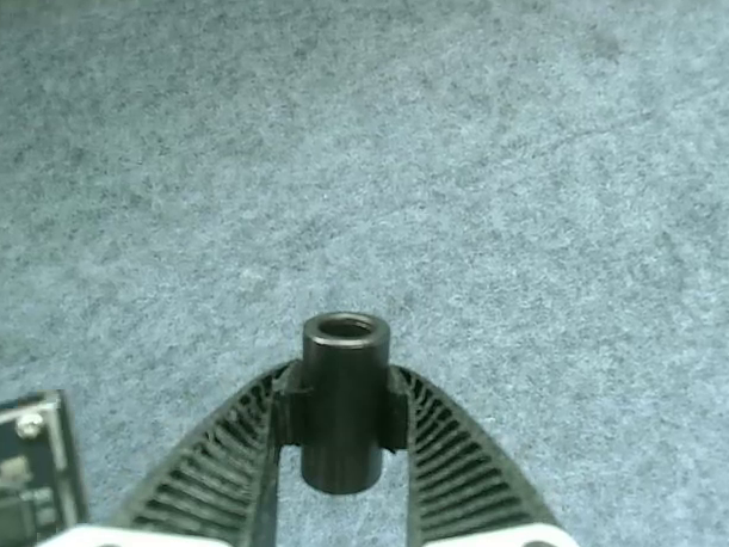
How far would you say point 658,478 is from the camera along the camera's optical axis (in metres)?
0.178

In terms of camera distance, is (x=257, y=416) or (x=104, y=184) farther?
(x=104, y=184)

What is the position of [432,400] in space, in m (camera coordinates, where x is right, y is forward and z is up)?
(0.014, 0.110, -0.026)

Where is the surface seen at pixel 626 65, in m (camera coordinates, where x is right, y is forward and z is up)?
(0.119, 0.242, 0.094)

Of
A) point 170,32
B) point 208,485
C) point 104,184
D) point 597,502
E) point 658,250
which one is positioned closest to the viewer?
point 208,485

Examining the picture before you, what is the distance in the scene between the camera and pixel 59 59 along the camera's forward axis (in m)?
0.278

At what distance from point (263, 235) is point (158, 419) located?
82mm

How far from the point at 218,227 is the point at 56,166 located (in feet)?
0.287

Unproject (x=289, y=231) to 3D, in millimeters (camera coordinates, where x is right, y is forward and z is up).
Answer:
(-32, 227, 18)

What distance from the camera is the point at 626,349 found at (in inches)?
7.68

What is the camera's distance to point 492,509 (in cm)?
8.2

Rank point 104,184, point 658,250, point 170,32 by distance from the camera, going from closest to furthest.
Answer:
1. point 658,250
2. point 104,184
3. point 170,32

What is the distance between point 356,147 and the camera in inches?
9.42

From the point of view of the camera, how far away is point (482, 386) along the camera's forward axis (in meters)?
0.195

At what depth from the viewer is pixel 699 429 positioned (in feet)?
0.599

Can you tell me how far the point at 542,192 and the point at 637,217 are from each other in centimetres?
3.8

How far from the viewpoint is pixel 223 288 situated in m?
0.219

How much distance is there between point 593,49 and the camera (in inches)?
9.73

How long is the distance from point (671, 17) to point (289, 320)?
22.5cm

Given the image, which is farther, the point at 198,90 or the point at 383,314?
the point at 198,90

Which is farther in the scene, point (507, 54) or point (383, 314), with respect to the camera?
point (507, 54)

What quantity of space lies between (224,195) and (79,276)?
6.9 cm

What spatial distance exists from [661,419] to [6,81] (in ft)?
1.091
